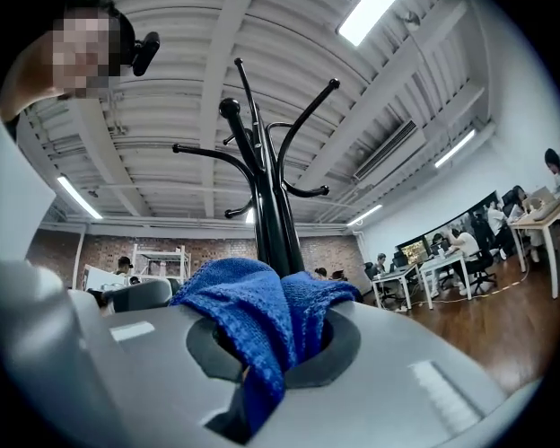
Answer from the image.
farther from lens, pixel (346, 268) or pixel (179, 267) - pixel (346, 268)
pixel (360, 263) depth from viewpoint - 4.99 meters
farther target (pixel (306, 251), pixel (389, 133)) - pixel (306, 251)
